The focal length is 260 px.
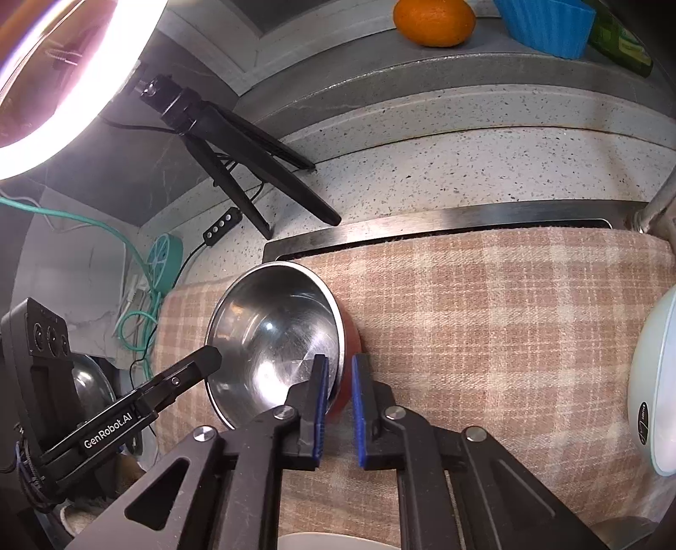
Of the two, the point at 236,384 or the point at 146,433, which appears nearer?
the point at 236,384

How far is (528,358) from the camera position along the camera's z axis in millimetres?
123

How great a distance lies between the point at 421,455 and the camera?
59 millimetres

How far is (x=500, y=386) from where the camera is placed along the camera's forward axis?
12.7 centimetres

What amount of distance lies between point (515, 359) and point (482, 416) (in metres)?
0.039

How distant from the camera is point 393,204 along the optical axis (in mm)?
226

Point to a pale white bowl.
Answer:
(652,389)

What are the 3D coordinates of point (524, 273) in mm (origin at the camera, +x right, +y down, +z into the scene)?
(117, -13, 135)

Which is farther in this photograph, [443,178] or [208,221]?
[208,221]

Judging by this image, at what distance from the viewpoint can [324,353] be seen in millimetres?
161

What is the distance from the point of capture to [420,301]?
0.542ft

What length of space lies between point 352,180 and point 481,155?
135 millimetres

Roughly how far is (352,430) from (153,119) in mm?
372

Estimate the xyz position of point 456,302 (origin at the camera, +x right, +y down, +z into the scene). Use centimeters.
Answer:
(7.4, 0.5, 15.4)

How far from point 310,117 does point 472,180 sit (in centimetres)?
17.2

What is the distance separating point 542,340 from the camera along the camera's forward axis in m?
0.121

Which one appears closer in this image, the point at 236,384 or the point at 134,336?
the point at 236,384

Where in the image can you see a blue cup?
[545,23]

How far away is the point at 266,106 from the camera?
23.1 cm
